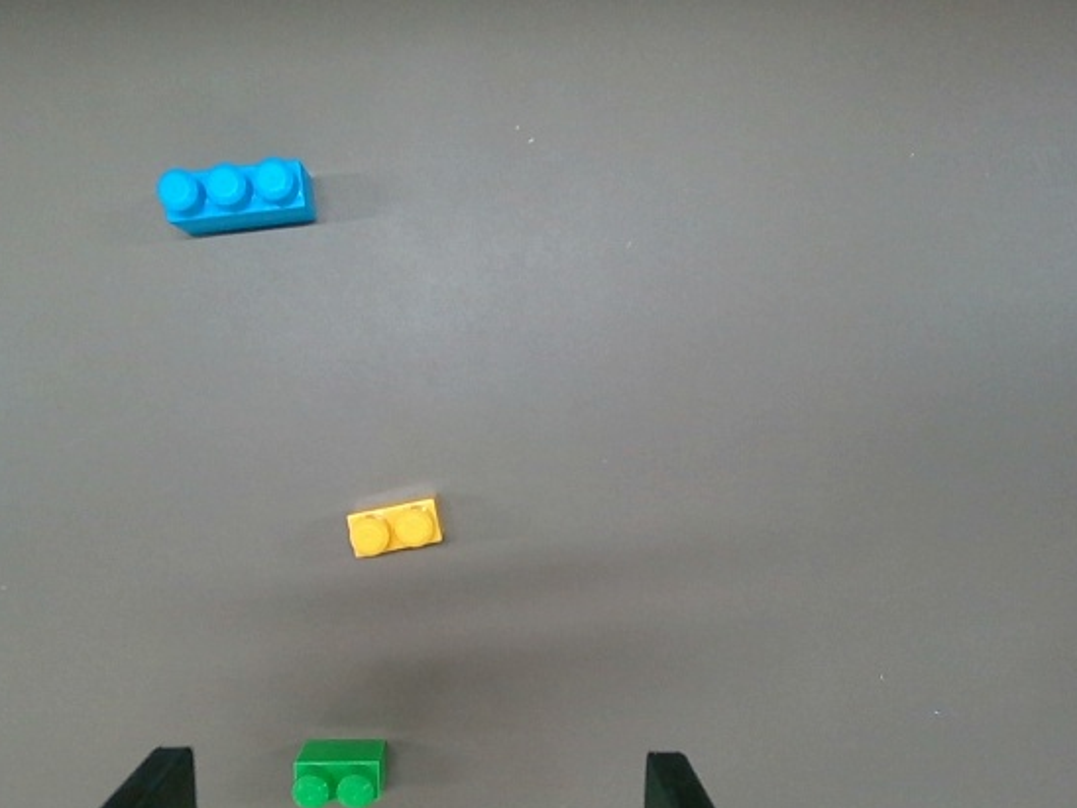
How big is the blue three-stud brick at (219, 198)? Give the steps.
Real span: about 9.7 cm
Edge pixels: (163, 205), (311, 187)
Span in the image = sqrt((311 - 163)^2 + (205 - 187)^2) = 149 px
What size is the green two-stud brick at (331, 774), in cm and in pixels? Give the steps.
Real span: about 6.5 cm
Edge pixels: (295, 774), (384, 774)
Span in the image = 384 - 295 = 89 px
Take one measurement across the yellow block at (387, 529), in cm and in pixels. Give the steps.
Real span: about 6.3 cm
Edge pixels: (350, 537), (438, 519)
Span in the image = sqrt((438 - 350)^2 + (537 - 519)^2) = 90 px
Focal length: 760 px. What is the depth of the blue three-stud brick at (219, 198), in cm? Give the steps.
Distance from the camera = focal length * real span / span in the image = 760 * 9.7 / 149 = 49.5 cm
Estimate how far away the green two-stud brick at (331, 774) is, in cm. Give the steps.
Distance from the camera = focal length * real span / span in the image = 760 * 6.5 / 89 = 55.5 cm
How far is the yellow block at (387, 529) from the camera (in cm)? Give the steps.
Distance from the camera = focal length * real span / span in the image = 760 * 6.3 / 90 = 53.2 cm
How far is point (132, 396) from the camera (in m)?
0.562
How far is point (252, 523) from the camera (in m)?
0.574
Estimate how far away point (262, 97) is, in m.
0.537
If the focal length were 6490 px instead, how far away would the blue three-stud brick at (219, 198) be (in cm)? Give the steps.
Distance from the camera = focal length * real span / span in the image = 6490 * 9.7 / 149 = 422.5 cm
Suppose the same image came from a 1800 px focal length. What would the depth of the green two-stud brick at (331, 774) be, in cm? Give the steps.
Distance from the camera = focal length * real span / span in the image = 1800 * 6.5 / 89 = 131.5 cm
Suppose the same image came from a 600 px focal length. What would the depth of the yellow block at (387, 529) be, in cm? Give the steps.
Distance from the camera = focal length * real span / span in the image = 600 * 6.3 / 90 = 42.0 cm
